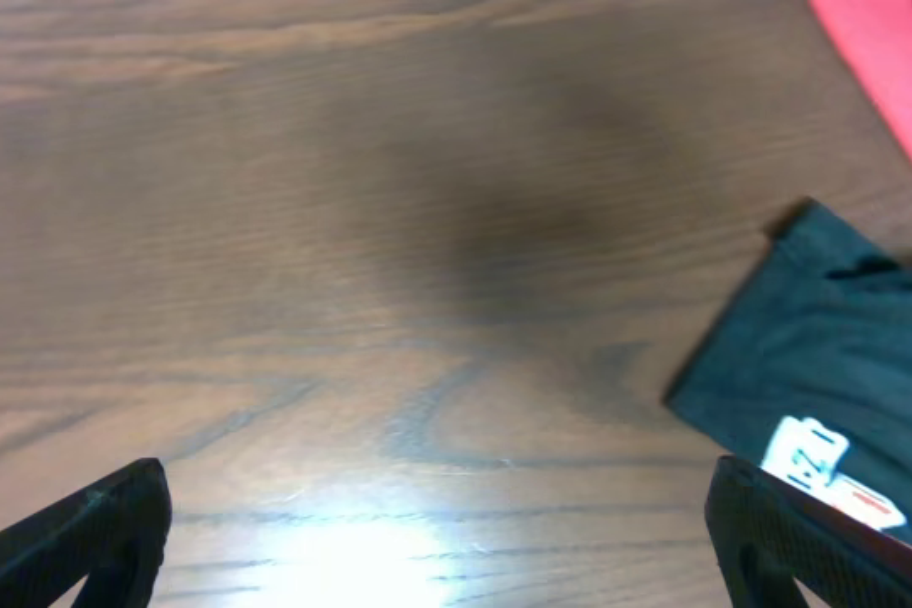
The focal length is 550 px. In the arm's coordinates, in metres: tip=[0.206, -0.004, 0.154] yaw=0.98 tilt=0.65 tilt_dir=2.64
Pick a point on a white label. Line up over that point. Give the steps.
White label: at (804, 450)
Where the gripper would land: (458, 452)
Error right in the picture ≈ 0.155 m
Error up in the picture ≈ 0.003 m
Picture right, in the arm's axes = (cos(yaw), sin(yaw)) = (cos(0.98), sin(0.98)) = (0.557, 0.830)
Picture up, in the arm's axes = (-sin(yaw), cos(yaw)) = (-0.830, 0.557)
Move = error right * picture right + error up * picture up = 0.155 * (0.557, 0.830) + 0.003 * (-0.830, 0.557) = (0.084, 0.130) m
New position = tip + move = (0.206, -0.004) + (0.084, 0.130) = (0.290, 0.126) m
Length of the move = sqrt(0.084^2 + 0.130^2) = 0.155 m
Lined up before the move (within 0.02 m)? 0.155 >= 0.02, so no
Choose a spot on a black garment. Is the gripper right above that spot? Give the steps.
Black garment: at (841, 345)
Where the gripper would land: (458, 452)
Error right in the picture ≈ 0.178 m
Error up in the picture ≈ 0.050 m
Picture right, in the arm's axes = (cos(yaw), sin(yaw)) = (cos(0.98), sin(0.98)) = (0.557, 0.830)
Picture up, in the arm's axes = (-sin(yaw), cos(yaw)) = (-0.830, 0.557)
Move = error right * picture right + error up * picture up = 0.178 * (0.557, 0.830) + 0.050 * (-0.830, 0.557) = (0.058, 0.176) m
New position = tip + move = (0.206, -0.004) + (0.058, 0.176) = (0.264, 0.172) m
Length of the move = sqrt(0.058^2 + 0.176^2) = 0.185 m
Lined up (within 0.02 m)? 0.185 >= 0.02, so no
